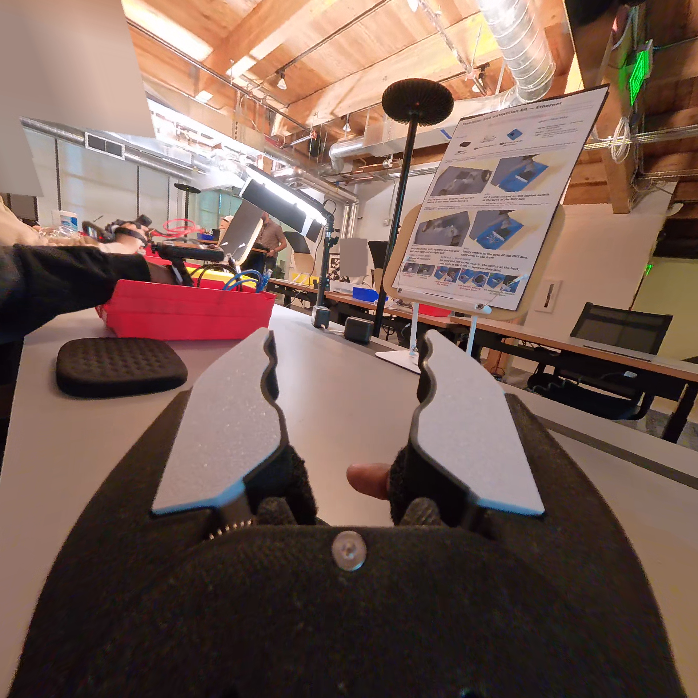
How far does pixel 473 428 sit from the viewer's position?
7.8 cm

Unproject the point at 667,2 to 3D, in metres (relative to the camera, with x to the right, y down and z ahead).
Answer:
(2.571, -2.797, 2.365)

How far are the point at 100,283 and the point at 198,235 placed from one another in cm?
490.3

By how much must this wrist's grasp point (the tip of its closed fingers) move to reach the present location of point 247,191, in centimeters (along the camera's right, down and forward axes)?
(-34.0, -52.1, 83.9)

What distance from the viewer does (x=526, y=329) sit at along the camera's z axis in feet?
6.262

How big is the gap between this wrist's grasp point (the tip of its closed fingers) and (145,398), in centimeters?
30.1

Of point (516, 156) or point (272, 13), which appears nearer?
point (516, 156)

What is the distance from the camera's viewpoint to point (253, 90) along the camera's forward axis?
175.46 inches

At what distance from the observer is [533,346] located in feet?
5.734

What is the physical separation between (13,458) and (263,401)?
265mm

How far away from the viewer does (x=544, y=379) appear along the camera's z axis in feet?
6.082

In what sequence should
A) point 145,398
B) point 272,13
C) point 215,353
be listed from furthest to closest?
point 272,13 > point 215,353 > point 145,398

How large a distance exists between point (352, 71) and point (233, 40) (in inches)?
56.51

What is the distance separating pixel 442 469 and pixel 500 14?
293.6 centimetres

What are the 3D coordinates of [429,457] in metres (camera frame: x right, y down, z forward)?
(0.019, 0.026, 0.070)

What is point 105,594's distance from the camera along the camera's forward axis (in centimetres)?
4.8

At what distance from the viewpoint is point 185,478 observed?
0.065m

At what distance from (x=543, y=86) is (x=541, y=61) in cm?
25.1

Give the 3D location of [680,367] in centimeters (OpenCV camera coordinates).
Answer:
(149.5, 8.3, 132.2)

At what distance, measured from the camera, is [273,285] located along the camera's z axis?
3430mm

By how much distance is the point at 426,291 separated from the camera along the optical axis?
2.135 feet

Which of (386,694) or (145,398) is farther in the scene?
(145,398)

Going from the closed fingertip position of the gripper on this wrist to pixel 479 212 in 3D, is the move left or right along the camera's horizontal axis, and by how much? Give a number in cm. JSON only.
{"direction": "right", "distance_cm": 27.1}

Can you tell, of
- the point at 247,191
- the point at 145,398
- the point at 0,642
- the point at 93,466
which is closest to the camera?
the point at 0,642

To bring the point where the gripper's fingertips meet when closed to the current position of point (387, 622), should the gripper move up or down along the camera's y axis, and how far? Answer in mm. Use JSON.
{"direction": "down", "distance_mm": 48}

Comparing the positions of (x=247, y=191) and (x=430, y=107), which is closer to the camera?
(x=247, y=191)

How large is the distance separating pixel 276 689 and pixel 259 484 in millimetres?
35
